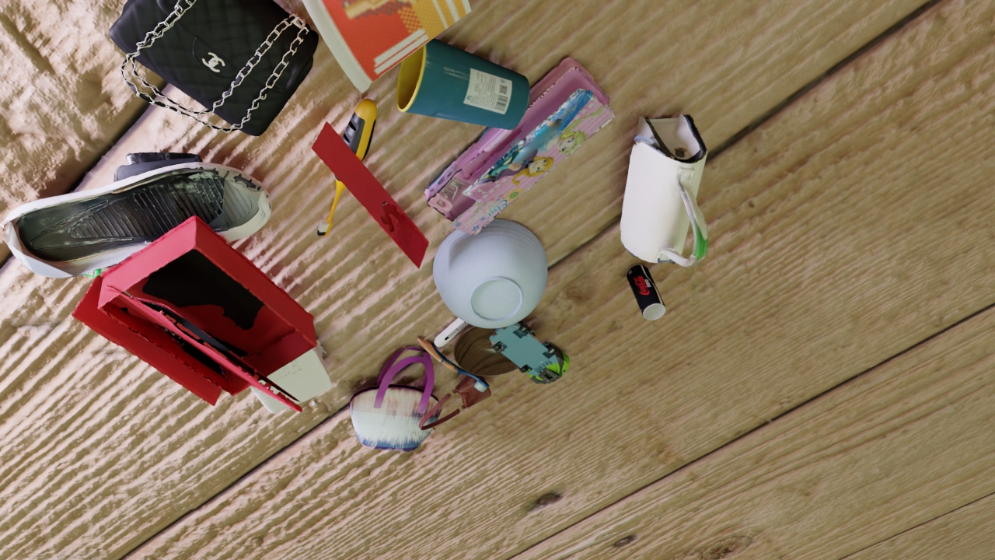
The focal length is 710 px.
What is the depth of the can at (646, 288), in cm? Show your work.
Opposite edges: (633, 265), (657, 319)
Real size parallel to the image plane: about 8.0 cm
Size in the image = sqrt((657 - 633)^2 + (319 - 265)^2) = 59 px
Depth = focal length * real size / size in the image = 710 * 8.0 / 59 = 96.3 cm
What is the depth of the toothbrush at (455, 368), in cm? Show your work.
Opposite edges: (417, 338), (488, 390)
Real size parallel to the image plane: about 12.7 cm
Size in the image = sqrt((488 - 417)^2 + (390 - 338)^2) = 88 px
Depth = focal length * real size / size in the image = 710 * 12.7 / 88 = 102.5 cm
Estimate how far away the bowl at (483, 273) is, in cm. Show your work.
Opposite edges: (432, 273), (547, 273)
Real size parallel to the image plane: about 14.5 cm
Size in the image = 547 - 432 = 115 px
Depth = focal length * real size / size in the image = 710 * 14.5 / 115 = 89.5 cm
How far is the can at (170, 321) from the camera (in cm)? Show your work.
Opposite edges: (129, 294), (200, 351)
Real size parallel to the image plane: about 11.1 cm
Size in the image = sqrt((200 - 129)^2 + (351 - 294)^2) = 91 px
Depth = focal length * real size / size in the image = 710 * 11.1 / 91 = 86.6 cm
